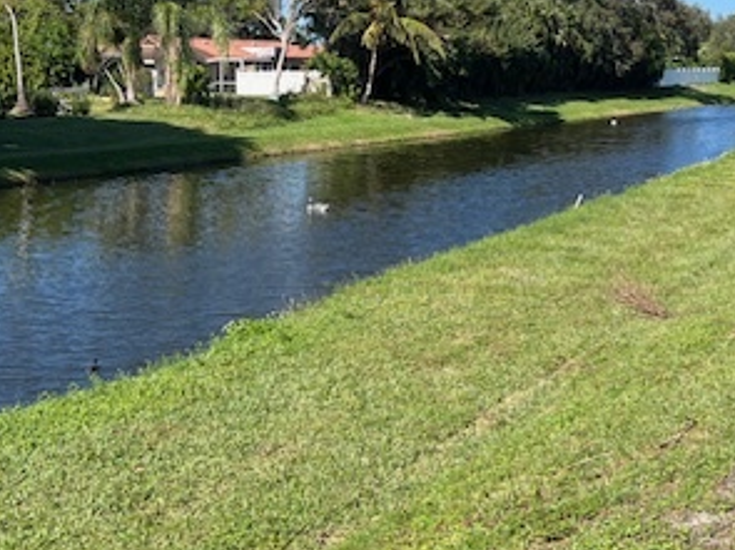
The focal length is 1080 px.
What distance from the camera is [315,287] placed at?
1718 centimetres

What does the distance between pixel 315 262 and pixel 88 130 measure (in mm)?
23882

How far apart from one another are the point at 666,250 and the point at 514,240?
2417 millimetres

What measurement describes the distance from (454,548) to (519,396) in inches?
138

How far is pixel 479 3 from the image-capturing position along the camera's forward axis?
216 feet

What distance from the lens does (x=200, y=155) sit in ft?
126

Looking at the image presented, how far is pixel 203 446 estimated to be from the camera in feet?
27.6

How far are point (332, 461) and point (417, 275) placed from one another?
7449 millimetres

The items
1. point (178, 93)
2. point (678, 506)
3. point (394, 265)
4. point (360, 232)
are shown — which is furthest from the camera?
point (178, 93)

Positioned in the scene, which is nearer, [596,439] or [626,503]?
[626,503]

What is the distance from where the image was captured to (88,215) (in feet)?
83.2

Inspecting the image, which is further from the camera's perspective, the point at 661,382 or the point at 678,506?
the point at 661,382

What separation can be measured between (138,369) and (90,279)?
5807 millimetres

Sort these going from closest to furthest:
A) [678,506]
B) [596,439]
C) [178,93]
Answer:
[678,506] < [596,439] < [178,93]

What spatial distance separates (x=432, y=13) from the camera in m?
58.8

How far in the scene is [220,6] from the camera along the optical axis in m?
63.5

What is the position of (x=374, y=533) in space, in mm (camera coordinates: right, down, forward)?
(45, 1513, 6486)

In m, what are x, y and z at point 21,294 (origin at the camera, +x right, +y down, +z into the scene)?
(-5.28, 0.28, 16.62)

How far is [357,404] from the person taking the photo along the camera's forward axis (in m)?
9.22

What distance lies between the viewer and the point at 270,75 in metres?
67.3

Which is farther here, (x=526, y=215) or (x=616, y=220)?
(x=526, y=215)

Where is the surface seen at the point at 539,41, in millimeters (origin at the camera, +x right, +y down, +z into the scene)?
(11455, -15638, 70808)

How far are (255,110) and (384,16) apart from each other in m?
10.8
